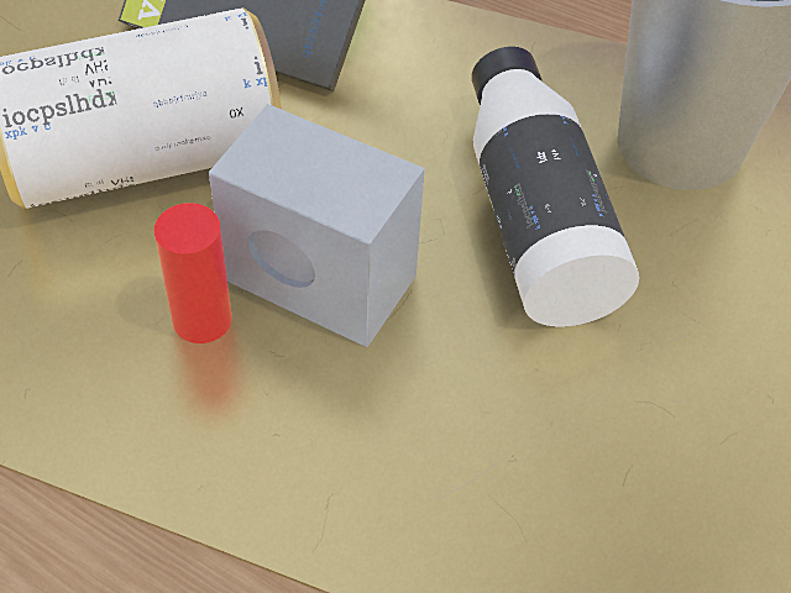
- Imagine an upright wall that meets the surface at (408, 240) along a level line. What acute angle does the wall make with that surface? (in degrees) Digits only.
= 0
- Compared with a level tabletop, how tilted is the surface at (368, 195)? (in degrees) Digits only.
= 0
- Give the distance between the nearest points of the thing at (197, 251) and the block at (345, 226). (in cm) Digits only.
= 0.9
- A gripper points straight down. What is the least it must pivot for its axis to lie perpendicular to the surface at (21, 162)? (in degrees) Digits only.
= 68
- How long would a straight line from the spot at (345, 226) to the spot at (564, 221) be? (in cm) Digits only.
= 9.1
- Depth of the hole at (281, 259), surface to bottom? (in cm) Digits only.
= 0.3
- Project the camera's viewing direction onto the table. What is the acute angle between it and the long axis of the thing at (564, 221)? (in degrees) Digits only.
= 13
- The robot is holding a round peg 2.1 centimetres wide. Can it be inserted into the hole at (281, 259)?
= Yes.
